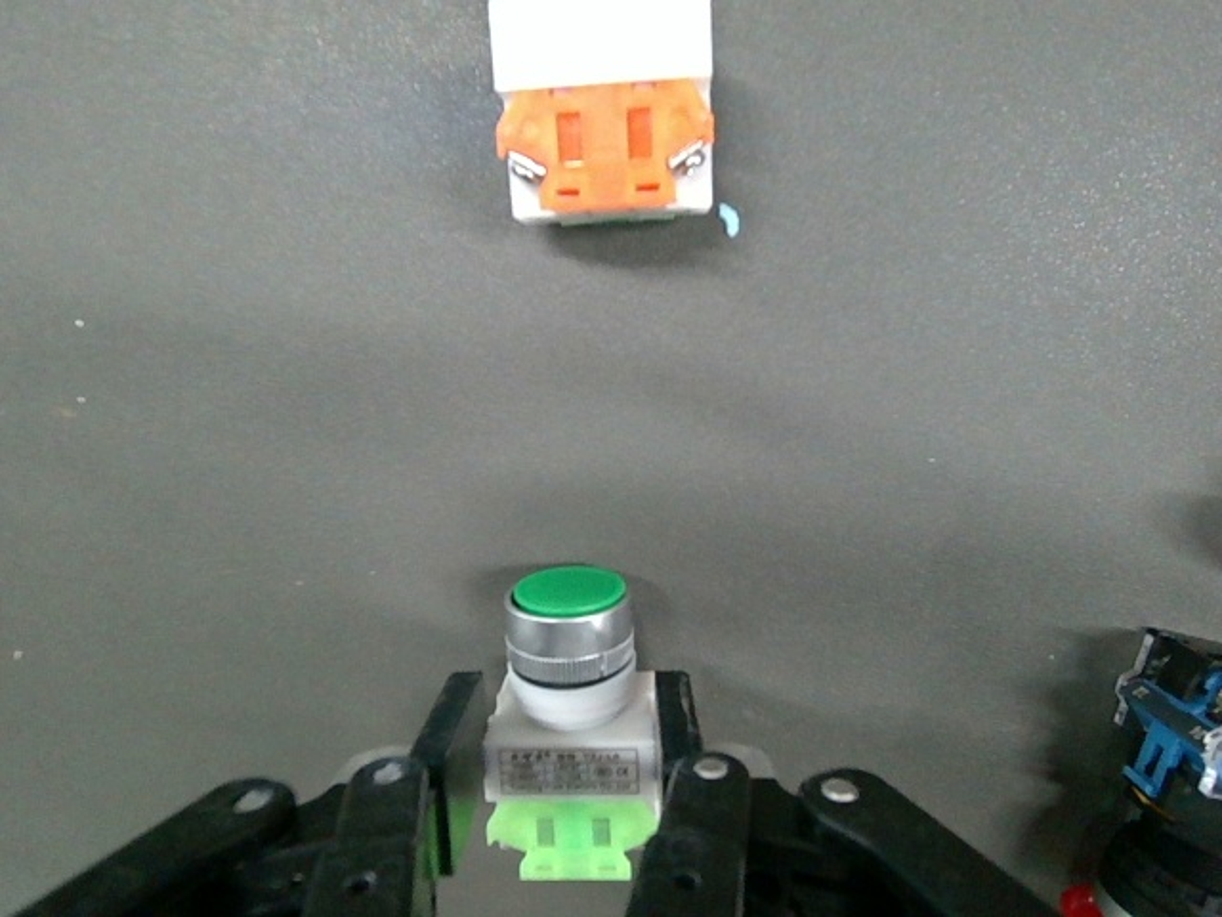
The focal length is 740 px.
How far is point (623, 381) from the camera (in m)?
0.163
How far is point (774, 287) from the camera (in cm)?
15.7
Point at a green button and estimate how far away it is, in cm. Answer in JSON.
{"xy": [558, 591], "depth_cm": 15.8}
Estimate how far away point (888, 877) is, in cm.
9.2
